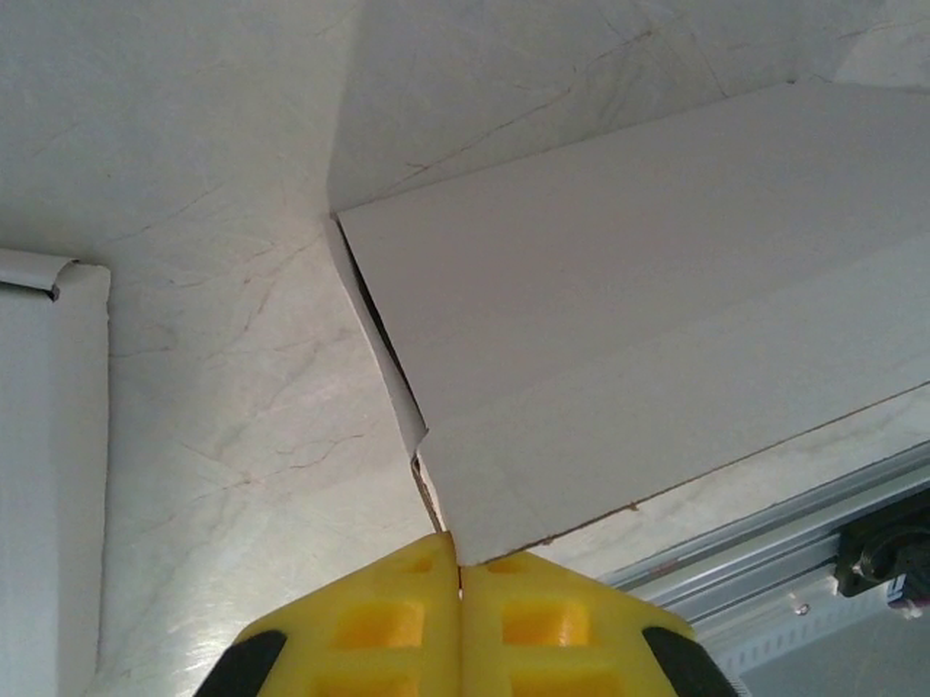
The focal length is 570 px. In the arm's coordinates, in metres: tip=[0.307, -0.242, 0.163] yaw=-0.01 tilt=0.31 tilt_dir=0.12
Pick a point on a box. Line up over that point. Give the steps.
Box: pixel (605, 318)
Spot straight below the gripper: (343, 298)
Offset right in the image ≈ 0.044 m
Offset up in the image ≈ 0.026 m, ignoring height (the point only appears below the landing spot because of the viewpoint)
Image right, in the arm's axes = (cos(yaw), sin(yaw)) = (cos(-0.01), sin(-0.01)) = (1.000, -0.010)
Image up, in the arm's axes = (-sin(yaw), cos(yaw)) = (0.010, 1.000)
Move = offset right × image right + offset up × image up = 0.044 × (1.000, -0.010) + 0.026 × (0.010, 1.000) = (0.044, 0.026) m
New position = tip + move = (0.307, -0.242) + (0.044, 0.026) = (0.351, -0.216) m
Length of the move = √(0.044² + 0.026²) = 0.051 m
Lined up already (within 0.02 m)? 0.051 ≥ 0.02, so no
